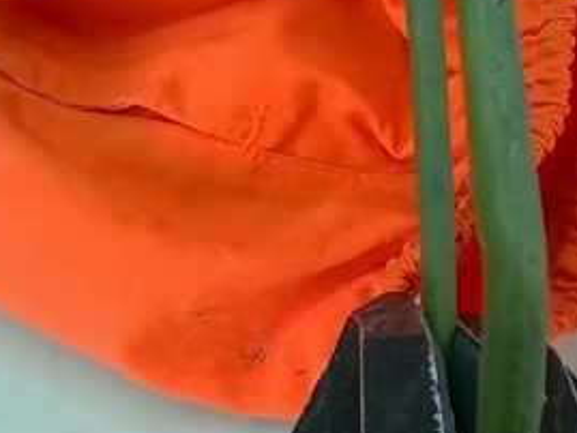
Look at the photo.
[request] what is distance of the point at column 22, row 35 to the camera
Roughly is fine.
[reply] 17 cm
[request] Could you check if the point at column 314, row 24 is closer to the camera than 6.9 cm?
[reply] no
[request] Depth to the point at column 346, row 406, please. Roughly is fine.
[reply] 7 cm
